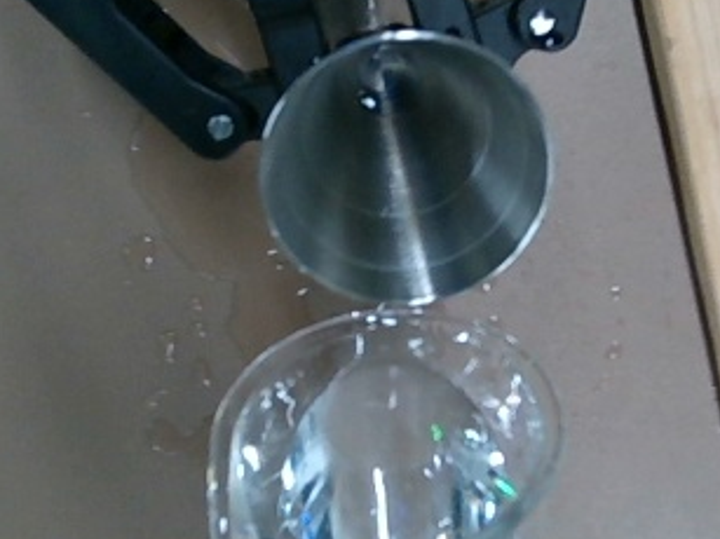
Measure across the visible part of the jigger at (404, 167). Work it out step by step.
Physical size ≈ 4.6 cm
Endpoints: (274, 233), (536, 102)
Size in pixels = √((536 - 274)² + (233 - 102)²) = 293 px
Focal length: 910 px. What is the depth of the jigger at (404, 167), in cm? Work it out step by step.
Distance = focal length × physical size / size in pixels = 910 × 4.6 / 293 = 14.3 cm
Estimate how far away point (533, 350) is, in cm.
30.1
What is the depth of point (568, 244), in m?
0.293
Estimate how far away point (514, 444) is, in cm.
15.5
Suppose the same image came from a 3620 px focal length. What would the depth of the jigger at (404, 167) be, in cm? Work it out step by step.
Distance = focal length × physical size / size in pixels = 3620 × 4.6 / 293 = 56.8 cm
